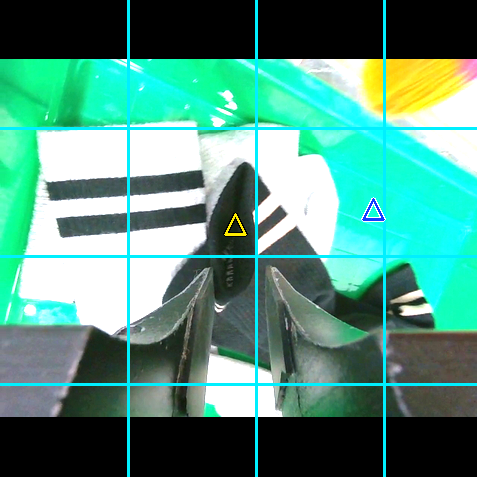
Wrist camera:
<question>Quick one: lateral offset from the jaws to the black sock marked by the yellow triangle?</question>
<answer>left by 0.2 cm</answer>
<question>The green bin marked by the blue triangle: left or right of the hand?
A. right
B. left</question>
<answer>A. right</answer>
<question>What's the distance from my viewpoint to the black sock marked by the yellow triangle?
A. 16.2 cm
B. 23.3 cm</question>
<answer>A. 16.2 cm</answer>
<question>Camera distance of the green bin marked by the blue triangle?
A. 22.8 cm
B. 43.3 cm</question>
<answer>A. 22.8 cm</answer>
